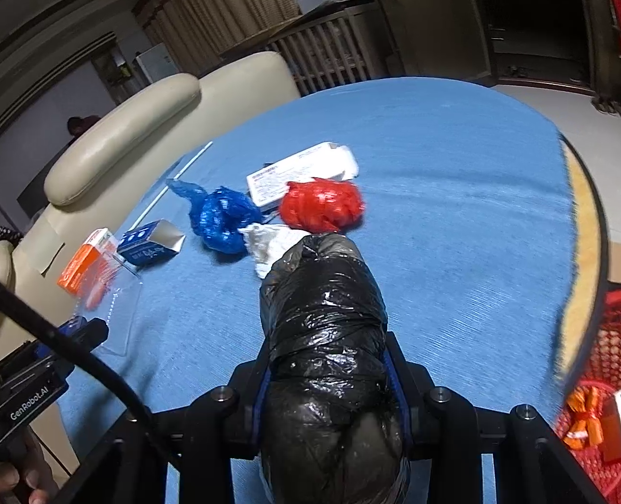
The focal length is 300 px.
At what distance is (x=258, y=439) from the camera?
0.066m

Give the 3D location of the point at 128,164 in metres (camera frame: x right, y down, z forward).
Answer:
(-0.484, -0.233, 0.653)

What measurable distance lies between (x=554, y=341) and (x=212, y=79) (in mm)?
998

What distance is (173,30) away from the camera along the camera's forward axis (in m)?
2.995

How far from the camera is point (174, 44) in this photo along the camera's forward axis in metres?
3.215

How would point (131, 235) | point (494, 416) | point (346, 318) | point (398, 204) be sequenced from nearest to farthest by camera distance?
point (494, 416), point (346, 318), point (398, 204), point (131, 235)

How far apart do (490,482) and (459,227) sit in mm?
188

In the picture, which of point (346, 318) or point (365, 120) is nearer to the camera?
point (346, 318)

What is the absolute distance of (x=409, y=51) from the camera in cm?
144.8

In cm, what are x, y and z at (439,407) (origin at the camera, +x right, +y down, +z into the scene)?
(3.4, 4.2, 6.6)

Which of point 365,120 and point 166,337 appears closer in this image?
point 166,337

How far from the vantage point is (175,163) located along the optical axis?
0.747 m

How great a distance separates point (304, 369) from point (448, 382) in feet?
0.355

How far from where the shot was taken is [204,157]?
68.8cm

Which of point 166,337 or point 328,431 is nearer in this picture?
point 328,431

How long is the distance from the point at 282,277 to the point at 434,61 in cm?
206.1

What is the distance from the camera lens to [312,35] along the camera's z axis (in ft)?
5.727

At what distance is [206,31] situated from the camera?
283.8cm

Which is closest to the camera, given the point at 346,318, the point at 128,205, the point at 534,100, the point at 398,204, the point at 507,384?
the point at 346,318

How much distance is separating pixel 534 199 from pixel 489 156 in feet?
0.281

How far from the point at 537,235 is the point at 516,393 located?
0.125 metres

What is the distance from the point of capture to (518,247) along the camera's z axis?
0.596 ft

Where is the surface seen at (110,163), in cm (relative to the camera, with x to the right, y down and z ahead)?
(-50.8, -22.6, 60.3)
